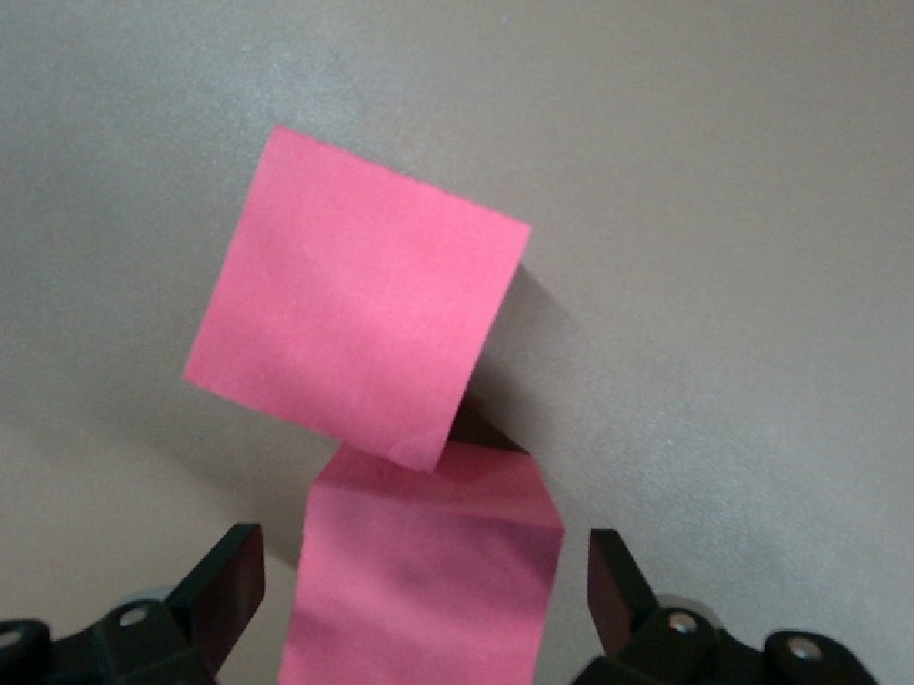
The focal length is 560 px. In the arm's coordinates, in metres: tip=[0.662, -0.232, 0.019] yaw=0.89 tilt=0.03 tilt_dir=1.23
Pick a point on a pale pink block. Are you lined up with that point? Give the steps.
Pale pink block: pixel (426, 570)
Going straight down, the gripper lands at: (426, 557)
Offset right in the picture: about 0.002 m
Offset up in the picture: about 0.015 m (as if seen from straight overhead; perspective puts the point's pixel below the landing spot)
Picture right, in the arm's axes = (cos(yaw), sin(yaw)) = (cos(0.89), sin(0.89)) = (0.629, 0.777)
Picture up, in the arm's axes = (-sin(yaw), cos(yaw)) = (-0.777, 0.629)
Move = offset right * picture right + offset up * picture up = 0.002 * (0.629, 0.777) + 0.015 * (-0.777, 0.629) = (-0.010, 0.011) m
Target = tip + move = (0.662, -0.232) + (-0.010, 0.011) = (0.652, -0.221) m
Length of the move = sqrt((-0.010)^2 + 0.011^2) = 0.015 m
Lined up (within 0.02 m)? 0.015 < 0.02, so yes
